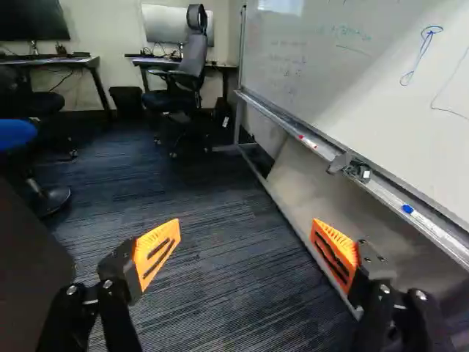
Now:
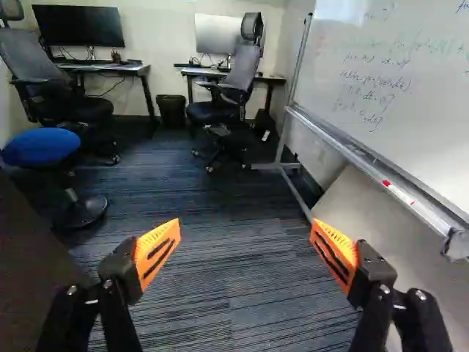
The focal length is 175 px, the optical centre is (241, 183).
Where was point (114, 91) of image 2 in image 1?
[63, 85]
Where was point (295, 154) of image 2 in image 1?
[252, 135]
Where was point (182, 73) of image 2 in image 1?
[134, 63]
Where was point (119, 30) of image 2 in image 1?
[62, 23]
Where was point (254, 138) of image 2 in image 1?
[214, 125]
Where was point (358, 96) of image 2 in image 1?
[281, 74]
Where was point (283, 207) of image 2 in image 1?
[243, 180]
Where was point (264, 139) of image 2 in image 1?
[224, 125]
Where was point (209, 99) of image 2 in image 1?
[165, 88]
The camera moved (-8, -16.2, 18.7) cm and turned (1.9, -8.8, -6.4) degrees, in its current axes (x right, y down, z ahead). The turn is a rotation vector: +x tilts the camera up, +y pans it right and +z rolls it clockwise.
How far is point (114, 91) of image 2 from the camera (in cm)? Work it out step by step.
Match in image 1: (63, 85)
Lens distortion: too large to triangulate
Depth ≈ 240.0 cm
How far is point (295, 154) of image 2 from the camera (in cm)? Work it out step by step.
Match in image 1: (252, 135)
Lens distortion: small
Without the rotation = (252, 135) rotated by (-1.9, 8.8, 6.4) degrees = (284, 143)
Shift in x = 284 - 295 = -11 px
Pixels from centre = 284 - 241 = 43 px
Depth = (focal length × move right - pixels from centre × move ahead) / shift = (175 × (-8) - 43 × 18.7) / (-11) = (-1400 - 804.1) / (-11) = -2204.1 / (-11) = 200.4 cm
